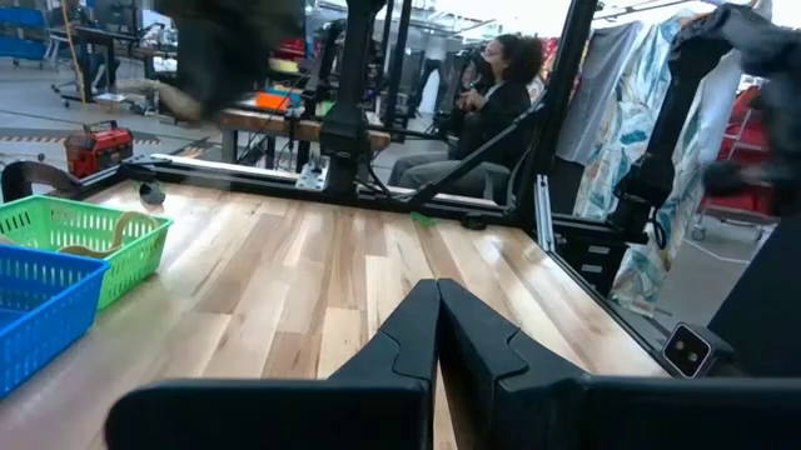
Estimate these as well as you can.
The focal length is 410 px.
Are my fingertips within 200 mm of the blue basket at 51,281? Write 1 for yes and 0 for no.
0
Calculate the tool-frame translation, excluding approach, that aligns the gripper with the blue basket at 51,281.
left 301 mm, then down 99 mm
